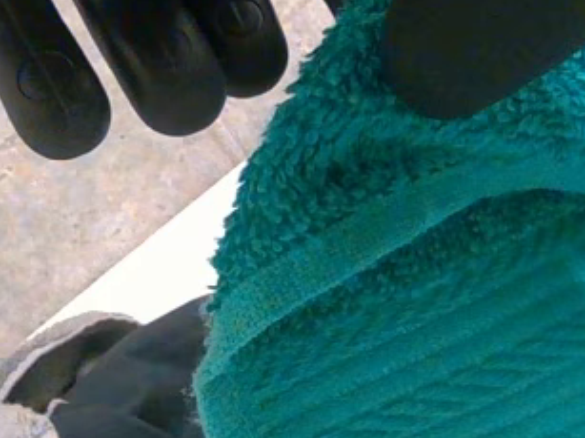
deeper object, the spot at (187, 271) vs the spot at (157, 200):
the spot at (157, 200)
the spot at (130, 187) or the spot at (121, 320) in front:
the spot at (121, 320)
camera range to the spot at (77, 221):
641mm
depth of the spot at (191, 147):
675mm
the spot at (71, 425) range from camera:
323mm
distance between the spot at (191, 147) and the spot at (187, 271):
153mm
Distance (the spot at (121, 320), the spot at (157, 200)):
243mm
